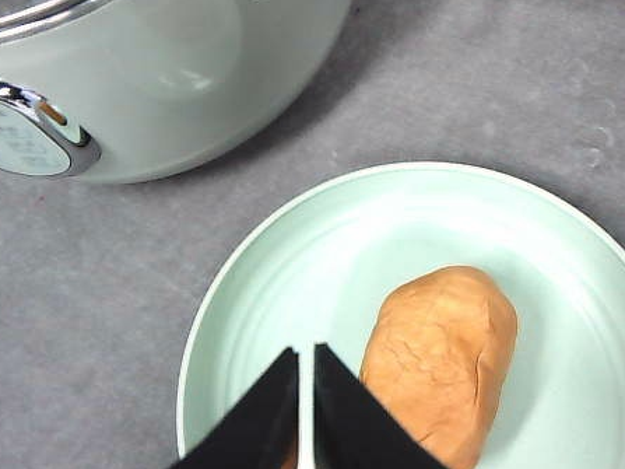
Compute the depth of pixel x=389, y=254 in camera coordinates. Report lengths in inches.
~11.7 in

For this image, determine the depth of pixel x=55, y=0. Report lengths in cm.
~22.1 cm

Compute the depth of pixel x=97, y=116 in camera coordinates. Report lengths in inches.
~10.3 in

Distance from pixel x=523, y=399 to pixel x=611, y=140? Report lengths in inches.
~5.0 in

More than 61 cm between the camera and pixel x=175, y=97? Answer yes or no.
no

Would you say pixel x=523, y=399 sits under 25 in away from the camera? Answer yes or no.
yes

